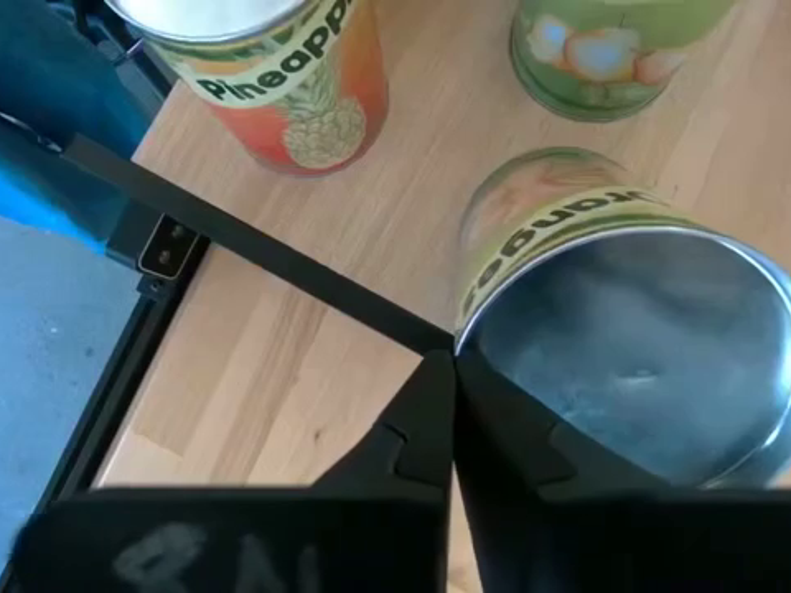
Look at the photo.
Explaining to a person looking back at the camera: is the green can located at (600, 50) on their left or right relative to the black bar located at (312, 277)?
Left.

To make space for a caption beside the black bar located at (312, 277), away from the green can located at (600, 50), should the image be padded on the right or left edge?
Left.

Suppose a haze effect is added that grows stronger toward the bottom of the picture; which of the black bar located at (312, 277) or the green can located at (600, 50) looks hazier?
The black bar.

